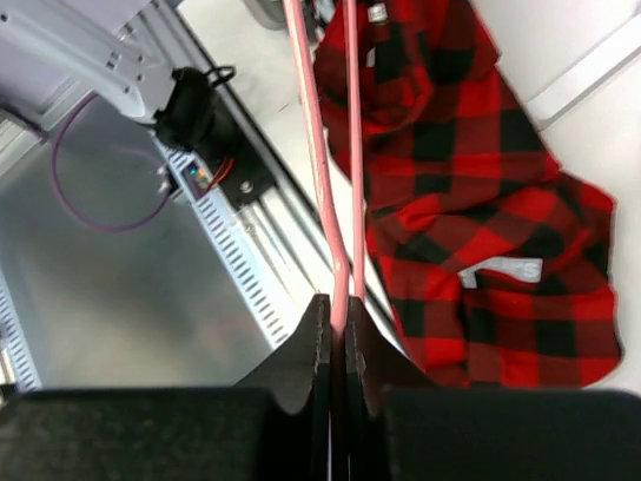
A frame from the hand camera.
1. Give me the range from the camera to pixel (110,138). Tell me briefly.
Pixel (110,138) has a depth from the camera of 0.727 meters.
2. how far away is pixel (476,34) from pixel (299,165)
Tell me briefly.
The real-world distance between pixel (299,165) and pixel (476,34) is approximately 0.273 meters.
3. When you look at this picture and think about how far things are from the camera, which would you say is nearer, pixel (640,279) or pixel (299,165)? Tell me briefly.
Looking at pixel (640,279) and pixel (299,165), what sits nearer the lens is pixel (640,279).
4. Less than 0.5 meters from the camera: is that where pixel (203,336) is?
Nope.
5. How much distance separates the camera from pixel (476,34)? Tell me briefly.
Pixel (476,34) has a depth from the camera of 0.388 meters.
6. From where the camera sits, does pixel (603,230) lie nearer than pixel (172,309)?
Yep.
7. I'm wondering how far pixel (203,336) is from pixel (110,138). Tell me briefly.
Going straight from pixel (110,138) to pixel (203,336) covers 0.357 meters.
